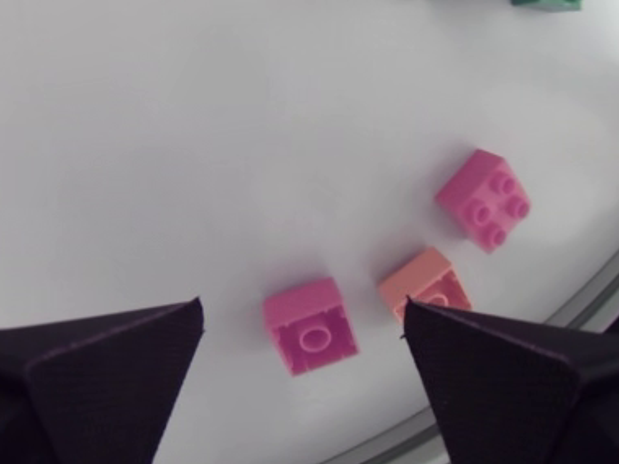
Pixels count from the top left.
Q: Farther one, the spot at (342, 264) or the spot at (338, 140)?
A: spot at (342, 264)
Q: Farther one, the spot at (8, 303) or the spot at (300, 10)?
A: spot at (8, 303)
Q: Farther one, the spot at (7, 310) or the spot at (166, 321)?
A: spot at (7, 310)
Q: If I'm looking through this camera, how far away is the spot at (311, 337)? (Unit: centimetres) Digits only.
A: 14.8
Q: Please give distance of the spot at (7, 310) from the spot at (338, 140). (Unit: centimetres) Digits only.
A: 18.0
